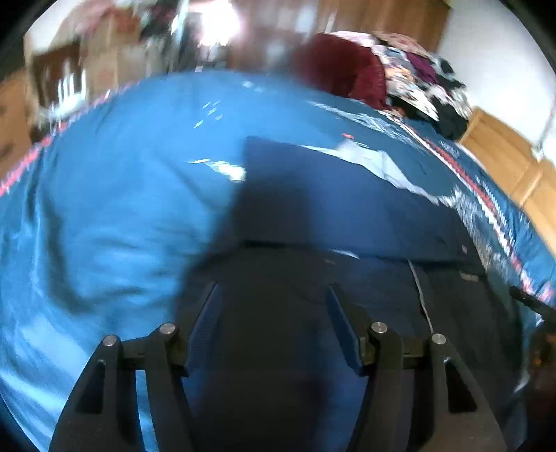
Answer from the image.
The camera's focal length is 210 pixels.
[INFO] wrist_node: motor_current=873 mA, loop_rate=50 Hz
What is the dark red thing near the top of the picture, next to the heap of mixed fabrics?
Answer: It looks like a piece of dark red cloth or clothing.
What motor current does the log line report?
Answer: The log line reports a motor current of 873 mA.
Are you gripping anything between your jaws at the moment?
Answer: I can't see anything clearly held between my black jaws, though there is dark fabric right behind them.
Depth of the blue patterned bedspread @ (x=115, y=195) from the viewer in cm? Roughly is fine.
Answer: 19 centimeters
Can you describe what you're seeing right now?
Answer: I see dark folded clothing lying on a blue patterned cover, with a heap of mixed fabrics behind it, a person's hand at the right edge and my black gripper jaws at the bottom.
